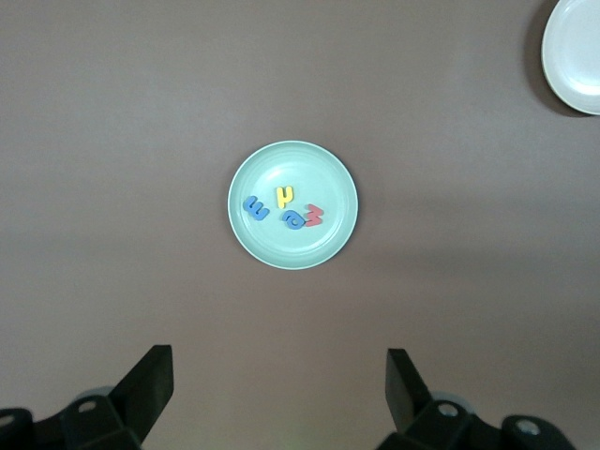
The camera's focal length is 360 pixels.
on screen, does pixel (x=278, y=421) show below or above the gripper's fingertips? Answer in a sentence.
Pixel (x=278, y=421) appears below the gripper's fingertips in the picture.
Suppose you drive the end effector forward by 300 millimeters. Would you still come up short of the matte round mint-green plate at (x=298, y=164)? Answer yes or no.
yes
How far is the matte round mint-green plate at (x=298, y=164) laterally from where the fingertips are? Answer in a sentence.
That's 3 millimeters right.
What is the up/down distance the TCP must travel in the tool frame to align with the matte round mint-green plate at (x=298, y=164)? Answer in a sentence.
Moving 127 millimeters up aligns it.
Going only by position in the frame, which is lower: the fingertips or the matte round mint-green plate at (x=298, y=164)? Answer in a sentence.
In the frame, the fingertips appear lower than the matte round mint-green plate at (x=298, y=164).
